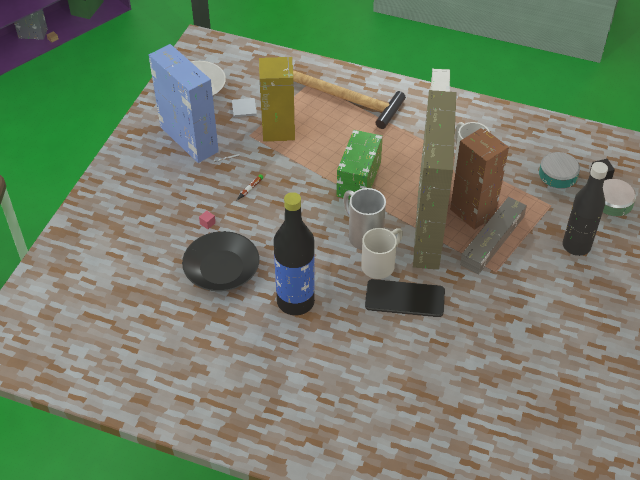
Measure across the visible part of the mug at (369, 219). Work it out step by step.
True span: about 7.1 cm
Edge pixels: (349, 219), (384, 219)
Span in the image = 384 - 349 = 35 px
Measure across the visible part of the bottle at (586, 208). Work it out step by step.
True span: about 5.8 cm
Edge pixels: (573, 204), (601, 213)
Span in the image = sqrt((601 - 573)^2 + (213 - 204)^2) = 29 px
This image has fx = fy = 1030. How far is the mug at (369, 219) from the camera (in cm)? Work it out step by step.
Depth = focal length * true span / span in the image = 1030 * 7.1 / 35 = 208.9 cm
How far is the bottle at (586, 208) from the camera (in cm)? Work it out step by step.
Depth = focal length * true span / span in the image = 1030 * 5.8 / 29 = 206.0 cm
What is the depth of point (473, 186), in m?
2.10
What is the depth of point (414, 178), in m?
2.27
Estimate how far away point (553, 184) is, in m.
2.24
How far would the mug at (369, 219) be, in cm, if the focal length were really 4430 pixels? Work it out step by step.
Depth = focal length * true span / span in the image = 4430 * 7.1 / 35 = 898.7 cm
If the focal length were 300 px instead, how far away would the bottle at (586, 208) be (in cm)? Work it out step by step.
Depth = focal length * true span / span in the image = 300 * 5.8 / 29 = 60.0 cm
